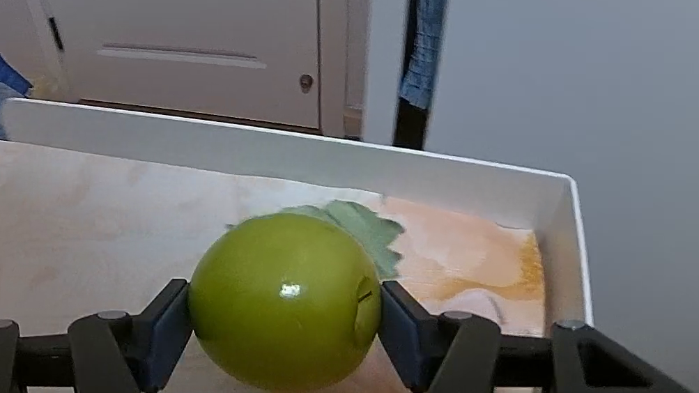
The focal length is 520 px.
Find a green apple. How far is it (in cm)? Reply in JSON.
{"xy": [283, 294], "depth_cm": 11.2}
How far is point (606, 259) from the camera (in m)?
0.31
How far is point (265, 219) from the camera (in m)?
0.13
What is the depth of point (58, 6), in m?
1.28
